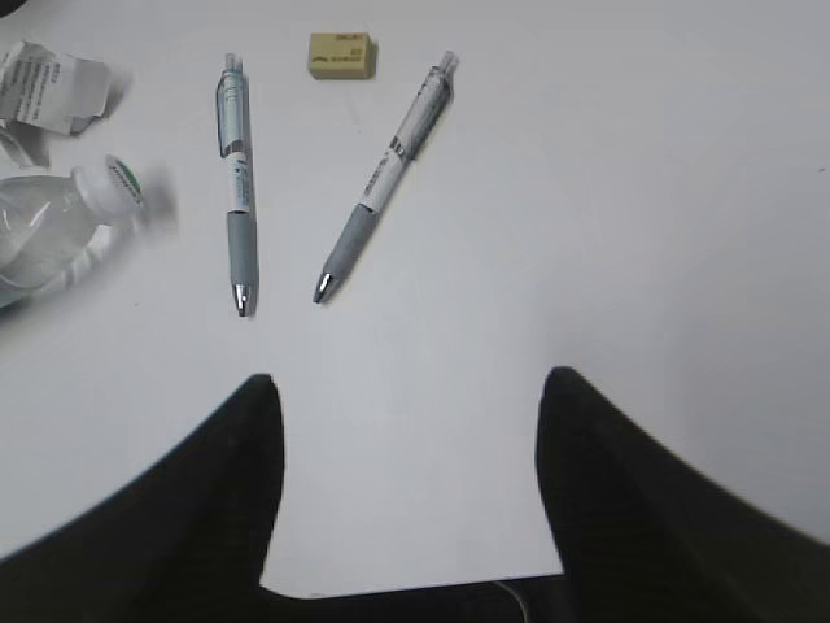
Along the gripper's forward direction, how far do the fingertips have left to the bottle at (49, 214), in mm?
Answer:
206 millimetres
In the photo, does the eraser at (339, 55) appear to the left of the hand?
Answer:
yes
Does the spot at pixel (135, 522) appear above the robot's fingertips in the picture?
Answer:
no
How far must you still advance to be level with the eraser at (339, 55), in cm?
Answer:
25.6 centimetres
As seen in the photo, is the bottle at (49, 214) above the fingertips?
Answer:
yes
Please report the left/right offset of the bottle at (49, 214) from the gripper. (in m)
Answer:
left: 0.173 metres
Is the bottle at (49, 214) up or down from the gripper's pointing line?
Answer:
down
